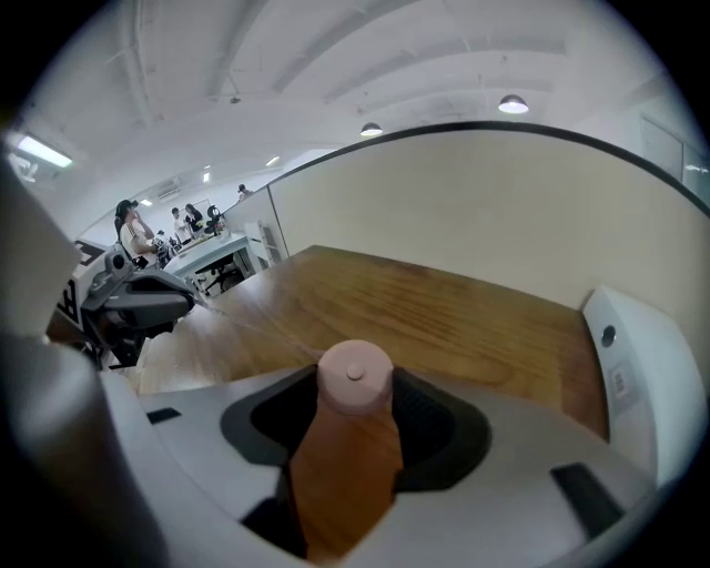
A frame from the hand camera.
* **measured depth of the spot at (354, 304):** 27.6 centimetres
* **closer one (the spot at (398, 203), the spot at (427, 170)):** the spot at (427, 170)
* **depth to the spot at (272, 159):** 320.9 centimetres
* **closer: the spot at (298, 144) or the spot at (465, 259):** the spot at (465, 259)
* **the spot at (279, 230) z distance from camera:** 74.3 centimetres
